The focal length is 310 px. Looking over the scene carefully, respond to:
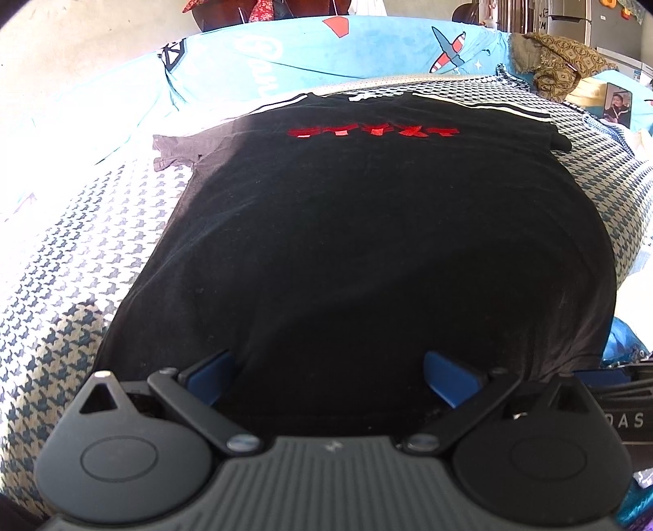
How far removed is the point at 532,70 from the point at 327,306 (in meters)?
0.858

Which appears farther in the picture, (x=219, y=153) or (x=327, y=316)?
(x=219, y=153)

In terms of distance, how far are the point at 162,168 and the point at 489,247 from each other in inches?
14.61

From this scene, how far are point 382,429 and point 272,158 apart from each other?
0.280 m

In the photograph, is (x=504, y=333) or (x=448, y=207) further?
(x=448, y=207)

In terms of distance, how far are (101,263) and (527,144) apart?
506 millimetres

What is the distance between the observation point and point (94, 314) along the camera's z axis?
0.183 meters

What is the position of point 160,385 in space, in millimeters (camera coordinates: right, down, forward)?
(-55, 33, 82)

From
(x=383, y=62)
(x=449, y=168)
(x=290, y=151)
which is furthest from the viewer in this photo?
(x=383, y=62)

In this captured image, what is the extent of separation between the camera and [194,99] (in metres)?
0.413

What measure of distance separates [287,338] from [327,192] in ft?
0.470

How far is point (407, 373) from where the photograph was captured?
139 millimetres

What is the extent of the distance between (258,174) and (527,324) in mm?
265

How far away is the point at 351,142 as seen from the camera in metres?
0.321

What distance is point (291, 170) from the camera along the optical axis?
0.281m

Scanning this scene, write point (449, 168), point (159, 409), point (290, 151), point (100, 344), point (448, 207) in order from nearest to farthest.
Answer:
1. point (159, 409)
2. point (100, 344)
3. point (448, 207)
4. point (449, 168)
5. point (290, 151)

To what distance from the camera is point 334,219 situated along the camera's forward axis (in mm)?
222

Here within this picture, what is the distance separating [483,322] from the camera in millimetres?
158

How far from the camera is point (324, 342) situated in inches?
5.97

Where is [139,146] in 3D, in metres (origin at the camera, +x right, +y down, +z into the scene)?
(-0.324, -0.226, 0.397)

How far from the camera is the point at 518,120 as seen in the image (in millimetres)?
362

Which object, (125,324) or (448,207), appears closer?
(125,324)

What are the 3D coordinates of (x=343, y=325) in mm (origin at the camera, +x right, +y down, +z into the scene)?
(5, 23, 157)
